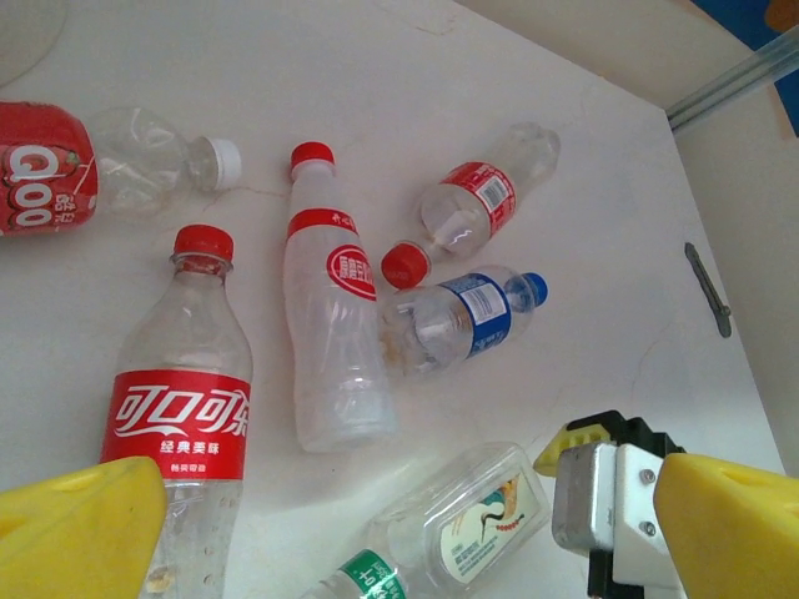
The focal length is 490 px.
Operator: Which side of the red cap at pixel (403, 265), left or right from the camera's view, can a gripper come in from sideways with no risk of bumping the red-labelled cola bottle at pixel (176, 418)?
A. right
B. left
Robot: A. right
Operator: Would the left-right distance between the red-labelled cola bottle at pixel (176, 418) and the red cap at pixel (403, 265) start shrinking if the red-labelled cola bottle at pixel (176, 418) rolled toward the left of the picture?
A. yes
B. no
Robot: B. no
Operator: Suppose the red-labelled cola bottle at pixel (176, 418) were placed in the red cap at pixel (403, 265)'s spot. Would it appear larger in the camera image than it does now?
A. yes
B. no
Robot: B. no
